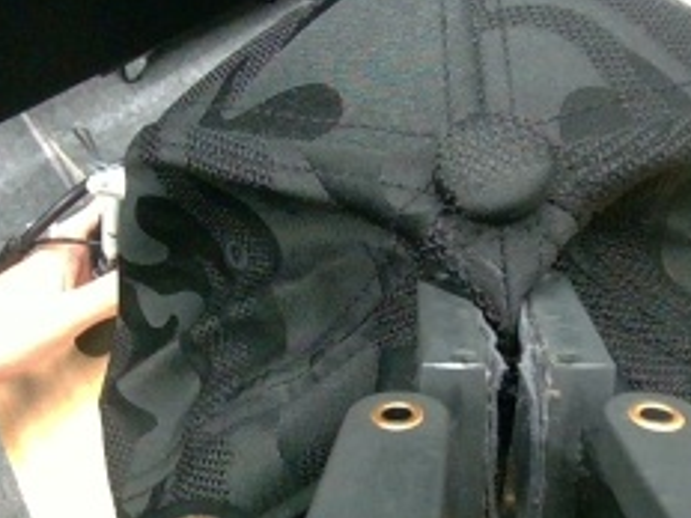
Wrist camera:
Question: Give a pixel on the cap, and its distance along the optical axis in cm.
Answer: (472, 212), 9.6 cm

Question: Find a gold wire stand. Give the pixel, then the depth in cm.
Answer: I can't spot any gold wire stand.

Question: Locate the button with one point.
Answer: (492, 165)

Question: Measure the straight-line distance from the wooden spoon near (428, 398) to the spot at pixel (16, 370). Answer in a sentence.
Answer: I'd need a view that shows the wooden spoon, and this one doesn't.

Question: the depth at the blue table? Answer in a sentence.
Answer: I'd need a view that shows the blue table, and this one doesn't.

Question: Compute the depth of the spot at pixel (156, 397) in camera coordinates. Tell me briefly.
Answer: Roughly 14.6 cm from the viewpoint.

